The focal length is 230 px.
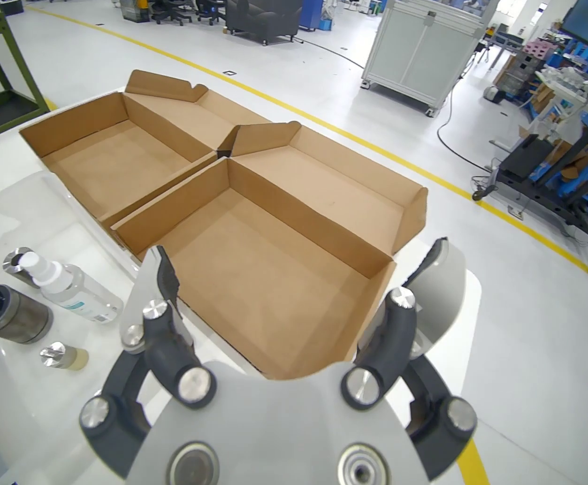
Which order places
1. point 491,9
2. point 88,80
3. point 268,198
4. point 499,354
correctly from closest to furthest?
point 268,198 → point 499,354 → point 491,9 → point 88,80

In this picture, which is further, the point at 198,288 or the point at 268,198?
the point at 268,198

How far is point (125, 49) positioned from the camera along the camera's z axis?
2.09 meters

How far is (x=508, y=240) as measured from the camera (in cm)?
127.7

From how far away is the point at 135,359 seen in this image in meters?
0.08

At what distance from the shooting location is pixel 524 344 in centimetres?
94.2

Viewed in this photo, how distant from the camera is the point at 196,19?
3.07m

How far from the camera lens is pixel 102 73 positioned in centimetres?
173.9

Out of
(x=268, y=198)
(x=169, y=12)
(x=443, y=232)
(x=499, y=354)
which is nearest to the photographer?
(x=268, y=198)

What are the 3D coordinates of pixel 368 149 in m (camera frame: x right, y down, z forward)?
(0.529, -0.678, 1.583)

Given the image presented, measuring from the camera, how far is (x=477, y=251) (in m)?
1.19

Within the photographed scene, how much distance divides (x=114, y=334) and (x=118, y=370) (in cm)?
26.9

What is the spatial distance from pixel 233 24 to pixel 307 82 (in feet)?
5.40

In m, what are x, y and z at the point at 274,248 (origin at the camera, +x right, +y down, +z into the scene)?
(-0.034, 0.010, 0.369)

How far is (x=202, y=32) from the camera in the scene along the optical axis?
268.1 cm

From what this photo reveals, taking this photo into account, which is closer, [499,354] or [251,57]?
[499,354]

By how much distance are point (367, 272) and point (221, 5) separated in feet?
14.83

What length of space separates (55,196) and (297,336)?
0.40 meters

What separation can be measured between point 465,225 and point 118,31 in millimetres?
4338

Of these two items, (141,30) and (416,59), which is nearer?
(416,59)

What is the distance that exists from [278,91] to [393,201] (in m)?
1.95

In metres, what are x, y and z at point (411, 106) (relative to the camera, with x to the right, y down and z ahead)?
(1.163, -1.343, 2.102)

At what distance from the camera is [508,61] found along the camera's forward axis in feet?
8.38
